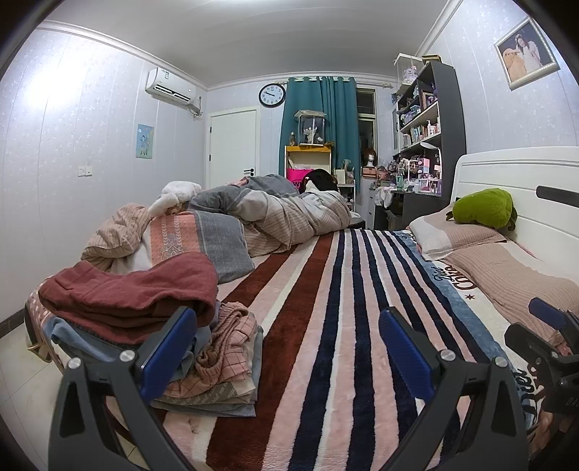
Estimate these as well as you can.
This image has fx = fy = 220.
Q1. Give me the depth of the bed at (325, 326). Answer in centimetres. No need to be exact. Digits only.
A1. 45

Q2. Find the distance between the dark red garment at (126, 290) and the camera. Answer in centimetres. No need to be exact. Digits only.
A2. 23

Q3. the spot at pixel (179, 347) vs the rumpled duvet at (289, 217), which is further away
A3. rumpled duvet at (289, 217)

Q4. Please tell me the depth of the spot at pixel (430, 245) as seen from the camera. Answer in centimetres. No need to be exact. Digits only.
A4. 87

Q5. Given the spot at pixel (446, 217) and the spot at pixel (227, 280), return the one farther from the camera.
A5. spot at pixel (446, 217)

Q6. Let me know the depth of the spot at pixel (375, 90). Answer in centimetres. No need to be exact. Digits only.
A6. 253

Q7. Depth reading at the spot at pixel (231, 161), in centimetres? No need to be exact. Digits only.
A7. 326

